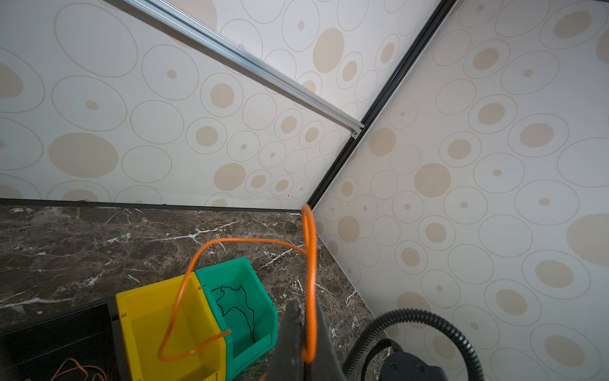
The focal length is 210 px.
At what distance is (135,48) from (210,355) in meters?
0.535

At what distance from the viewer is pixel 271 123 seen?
2.152ft

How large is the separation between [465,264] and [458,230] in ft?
0.299

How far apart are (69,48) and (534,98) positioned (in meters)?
1.004

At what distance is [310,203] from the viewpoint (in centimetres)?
100.6

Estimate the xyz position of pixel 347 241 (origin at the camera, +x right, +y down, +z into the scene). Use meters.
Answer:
(0.189, 0.201, 0.892)

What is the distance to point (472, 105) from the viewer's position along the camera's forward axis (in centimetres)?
63.3

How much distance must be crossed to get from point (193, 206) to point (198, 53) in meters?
0.404

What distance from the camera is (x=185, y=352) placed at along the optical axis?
0.377 metres

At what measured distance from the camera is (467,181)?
2.063ft

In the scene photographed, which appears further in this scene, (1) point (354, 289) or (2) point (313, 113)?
(1) point (354, 289)

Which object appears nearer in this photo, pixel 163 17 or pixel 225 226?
pixel 163 17

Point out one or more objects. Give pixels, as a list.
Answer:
- black wire (237, 306)

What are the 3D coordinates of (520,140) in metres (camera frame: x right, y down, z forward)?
(0.573, -0.122, 0.557)

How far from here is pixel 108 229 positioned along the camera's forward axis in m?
0.468

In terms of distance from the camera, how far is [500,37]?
1.964ft

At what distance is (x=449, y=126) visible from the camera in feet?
2.200
